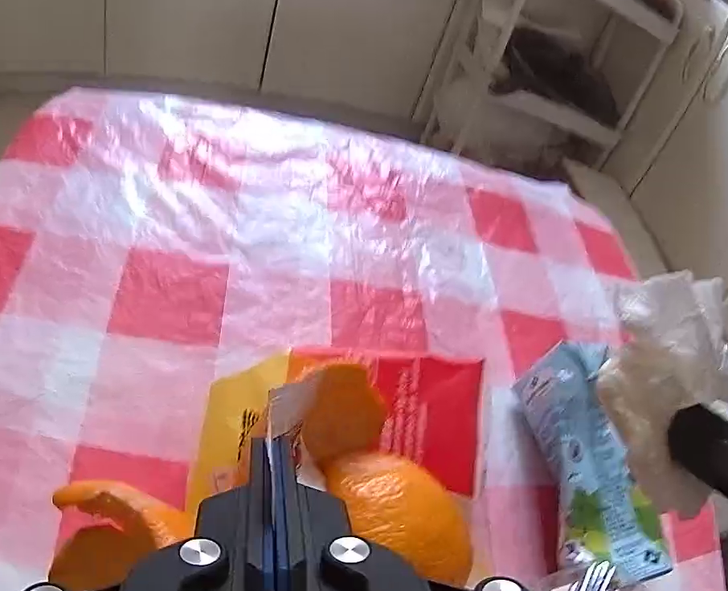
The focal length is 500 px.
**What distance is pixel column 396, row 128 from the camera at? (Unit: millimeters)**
1144 millimeters

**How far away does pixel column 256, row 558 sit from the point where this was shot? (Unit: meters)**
0.076 meters

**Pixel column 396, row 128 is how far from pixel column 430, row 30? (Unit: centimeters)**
26.0 centimeters

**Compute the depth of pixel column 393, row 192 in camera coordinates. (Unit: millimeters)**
338 millimeters

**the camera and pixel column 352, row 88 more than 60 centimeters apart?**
yep

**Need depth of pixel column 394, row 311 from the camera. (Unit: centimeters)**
27.0 centimeters

